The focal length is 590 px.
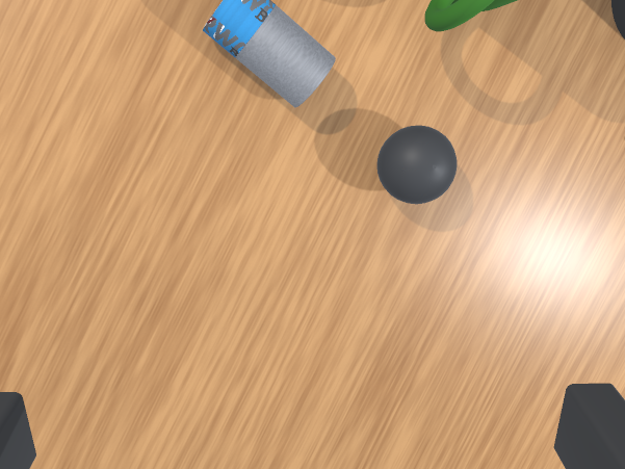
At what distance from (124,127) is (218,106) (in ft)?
0.17

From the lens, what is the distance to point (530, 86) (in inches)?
14.23

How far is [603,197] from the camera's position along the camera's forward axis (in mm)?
387

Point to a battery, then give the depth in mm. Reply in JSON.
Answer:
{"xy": [269, 43], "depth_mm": 286}

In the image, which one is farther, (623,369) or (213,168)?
(623,369)

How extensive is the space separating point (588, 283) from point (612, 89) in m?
0.12

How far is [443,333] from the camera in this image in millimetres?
373

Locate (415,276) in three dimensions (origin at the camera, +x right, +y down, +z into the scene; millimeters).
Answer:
(62, 25, 362)

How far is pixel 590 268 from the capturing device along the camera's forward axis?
39.3cm

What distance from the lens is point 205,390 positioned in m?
0.34

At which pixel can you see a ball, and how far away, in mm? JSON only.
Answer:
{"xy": [417, 164], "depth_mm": 306}

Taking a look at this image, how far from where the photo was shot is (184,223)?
0.32 meters

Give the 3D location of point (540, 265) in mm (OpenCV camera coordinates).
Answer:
(144, 20, 383)

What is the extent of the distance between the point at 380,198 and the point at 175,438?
182 millimetres

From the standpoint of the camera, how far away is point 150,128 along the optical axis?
30.9 cm

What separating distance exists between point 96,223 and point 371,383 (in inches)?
7.39

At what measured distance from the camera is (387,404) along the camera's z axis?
0.37m

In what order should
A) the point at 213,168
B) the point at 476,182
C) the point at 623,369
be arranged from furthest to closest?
the point at 623,369 > the point at 476,182 > the point at 213,168
